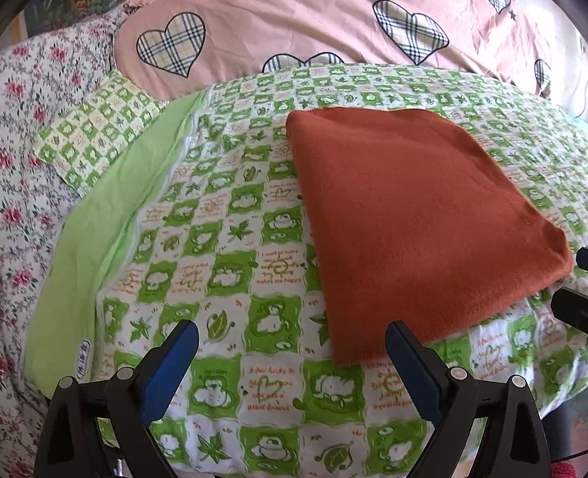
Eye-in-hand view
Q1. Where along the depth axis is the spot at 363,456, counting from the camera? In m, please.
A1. 0.105m.

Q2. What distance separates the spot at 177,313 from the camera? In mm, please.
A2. 192mm.

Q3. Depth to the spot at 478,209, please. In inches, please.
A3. 7.0in.

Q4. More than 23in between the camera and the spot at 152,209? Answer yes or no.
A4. No.

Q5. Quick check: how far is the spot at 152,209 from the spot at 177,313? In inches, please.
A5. 7.0in.

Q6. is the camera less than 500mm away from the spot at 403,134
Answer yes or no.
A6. Yes.

